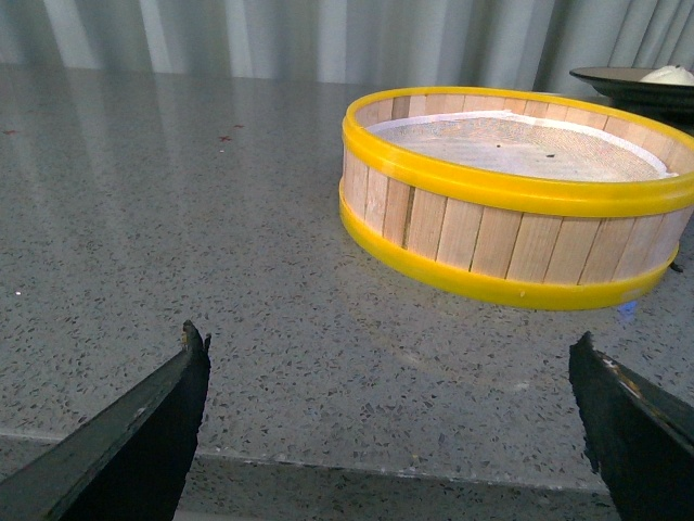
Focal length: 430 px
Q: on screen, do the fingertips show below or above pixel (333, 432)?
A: above
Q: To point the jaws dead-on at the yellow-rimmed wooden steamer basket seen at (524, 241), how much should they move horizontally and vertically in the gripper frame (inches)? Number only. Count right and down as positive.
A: [2.9, 0.8]
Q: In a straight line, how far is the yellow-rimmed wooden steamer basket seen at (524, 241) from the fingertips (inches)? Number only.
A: 5.0
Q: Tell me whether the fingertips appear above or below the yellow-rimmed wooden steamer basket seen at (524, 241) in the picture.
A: below
